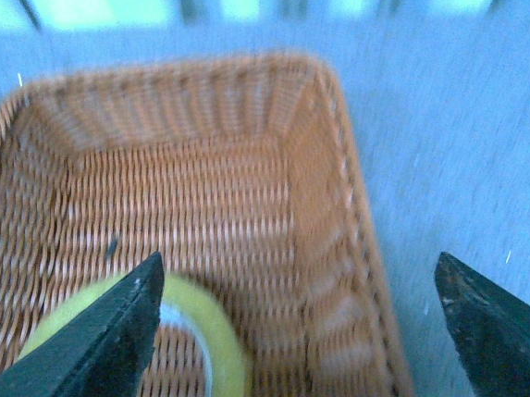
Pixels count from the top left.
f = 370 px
Query: Is the brown basket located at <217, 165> located on the left relative to the gripper in this image? Reply YES or NO.
Result: YES
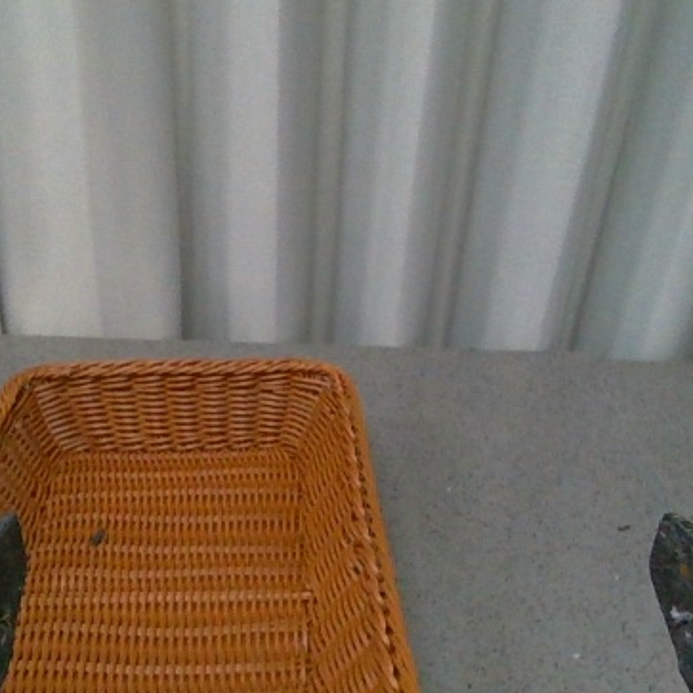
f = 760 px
Query: Is the brown basket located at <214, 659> located on the left relative to the gripper in this image? Reply YES or NO.
Result: YES
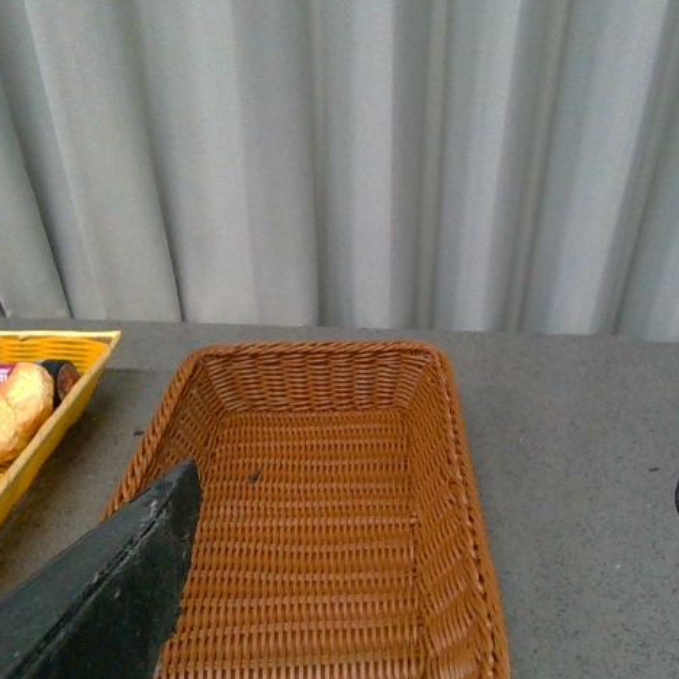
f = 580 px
Query: Is the brown basket located at <341, 562> located on the left relative to the gripper in this image? Reply YES or NO.
Result: YES
